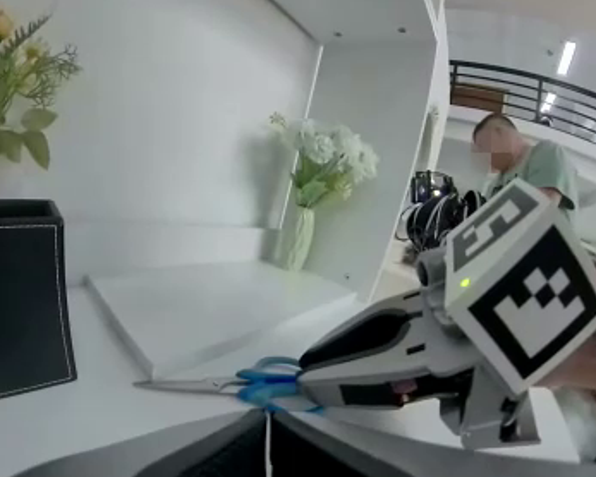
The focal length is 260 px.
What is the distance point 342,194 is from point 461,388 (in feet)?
1.19

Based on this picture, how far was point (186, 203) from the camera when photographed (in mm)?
388

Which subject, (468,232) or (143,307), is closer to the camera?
(468,232)

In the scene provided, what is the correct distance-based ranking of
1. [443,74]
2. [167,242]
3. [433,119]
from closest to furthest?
[167,242]
[433,119]
[443,74]

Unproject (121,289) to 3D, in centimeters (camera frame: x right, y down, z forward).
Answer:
(-20.5, 5.4, 25.5)

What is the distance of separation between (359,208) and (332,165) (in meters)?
0.12

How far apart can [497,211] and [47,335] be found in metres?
0.28

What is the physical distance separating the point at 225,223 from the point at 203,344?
0.29 meters

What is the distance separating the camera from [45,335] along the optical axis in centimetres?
10.9

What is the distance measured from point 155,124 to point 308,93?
14.01 inches

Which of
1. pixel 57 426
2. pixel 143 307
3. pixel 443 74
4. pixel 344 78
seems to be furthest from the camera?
pixel 443 74

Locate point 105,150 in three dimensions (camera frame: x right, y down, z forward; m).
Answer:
(-0.232, -0.119, 0.269)

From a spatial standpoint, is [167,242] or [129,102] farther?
[167,242]

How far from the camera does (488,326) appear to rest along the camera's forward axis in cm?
9.5

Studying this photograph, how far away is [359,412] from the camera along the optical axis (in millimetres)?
187

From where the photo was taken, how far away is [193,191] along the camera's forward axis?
1.295ft

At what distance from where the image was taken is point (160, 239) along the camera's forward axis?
35.0 cm

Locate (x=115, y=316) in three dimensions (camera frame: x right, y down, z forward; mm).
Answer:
(-171, 69, 201)

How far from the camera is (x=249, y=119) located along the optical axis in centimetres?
45.0

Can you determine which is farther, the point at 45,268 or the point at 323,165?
the point at 323,165

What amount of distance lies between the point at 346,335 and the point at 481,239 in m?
0.12

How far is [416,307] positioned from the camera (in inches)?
6.94

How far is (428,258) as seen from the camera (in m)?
0.16
